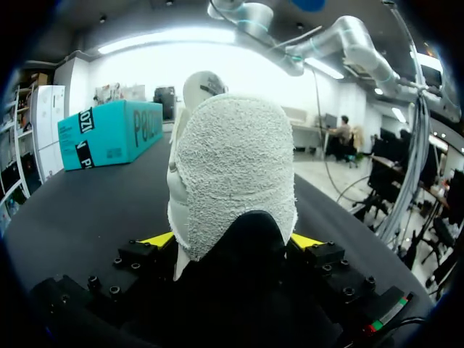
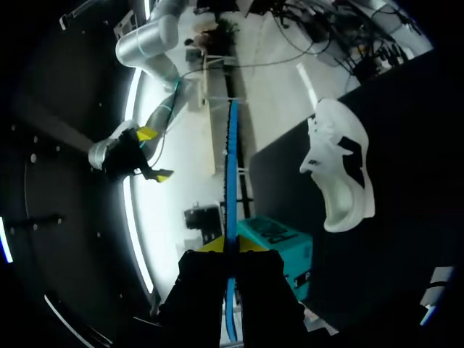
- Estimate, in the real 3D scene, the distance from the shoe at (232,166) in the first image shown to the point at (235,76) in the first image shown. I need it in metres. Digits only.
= 3.34
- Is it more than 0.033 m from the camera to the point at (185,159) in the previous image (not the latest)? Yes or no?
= Yes
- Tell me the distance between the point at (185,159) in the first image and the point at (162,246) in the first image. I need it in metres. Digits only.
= 0.05
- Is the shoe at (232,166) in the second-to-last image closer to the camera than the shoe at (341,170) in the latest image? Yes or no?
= Yes
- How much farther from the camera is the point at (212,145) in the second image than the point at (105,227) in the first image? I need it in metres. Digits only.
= 2.55
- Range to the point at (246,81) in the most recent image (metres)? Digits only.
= 2.57
